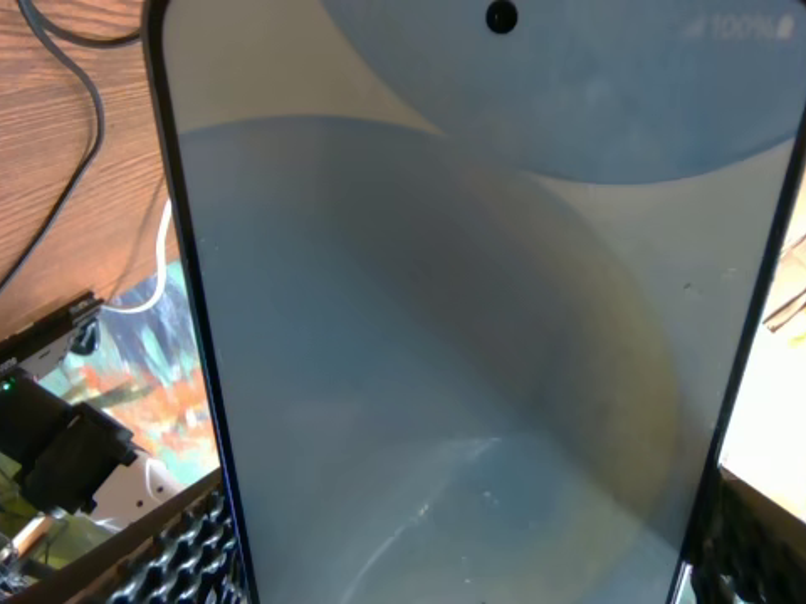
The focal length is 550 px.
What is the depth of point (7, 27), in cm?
28.1
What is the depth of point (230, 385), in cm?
7.6
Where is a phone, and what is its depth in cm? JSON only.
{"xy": [484, 178], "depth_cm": 6.6}
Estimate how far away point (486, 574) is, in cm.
8.8
